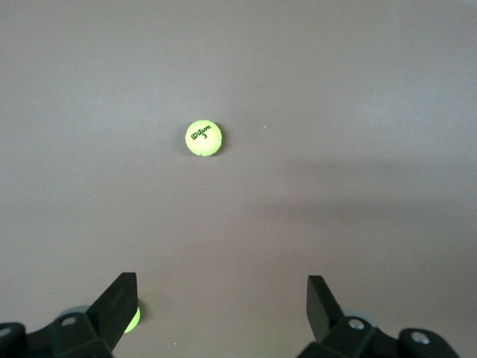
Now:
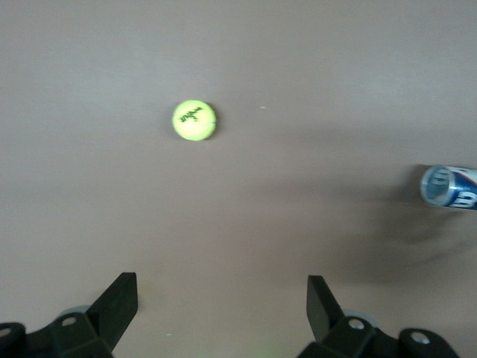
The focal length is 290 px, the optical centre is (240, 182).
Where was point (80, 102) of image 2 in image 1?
[103, 121]
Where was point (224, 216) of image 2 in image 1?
[229, 227]
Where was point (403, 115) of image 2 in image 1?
[393, 135]
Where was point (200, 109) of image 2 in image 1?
[209, 127]
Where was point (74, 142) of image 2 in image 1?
[94, 157]
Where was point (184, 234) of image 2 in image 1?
[191, 244]
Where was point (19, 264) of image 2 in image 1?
[35, 270]
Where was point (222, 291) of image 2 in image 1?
[226, 301]
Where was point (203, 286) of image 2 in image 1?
[207, 295]
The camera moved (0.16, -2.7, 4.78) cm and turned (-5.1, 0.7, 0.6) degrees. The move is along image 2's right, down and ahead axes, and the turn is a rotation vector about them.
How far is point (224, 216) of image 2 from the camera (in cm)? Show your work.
Same point in image 1: (229, 227)
Lens distortion: small
Without the rotation = (229, 227) rotated by (5.1, -0.7, -0.6) degrees = (226, 201)
Parallax in y = 201 - 216 = -15 px
Pixels from centre = 201 - 182 = 19 px
Depth = (focal length * move down - pixels from centre * move ahead) / parallax = (290 * (-2.7) - 19 * 4.78) / (-15) = (-783 - 90.82) / (-15) = -873.82 / (-15) = 58.3 cm
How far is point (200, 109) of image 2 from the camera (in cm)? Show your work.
Same point in image 1: (209, 127)
Lens distortion: small
Without the rotation = (209, 127) rotated by (5.1, -0.7, -0.6) degrees = (204, 100)
Parallax in y = 100 - 109 = -9 px, too small to triangulate
Depth: about 47.1 cm
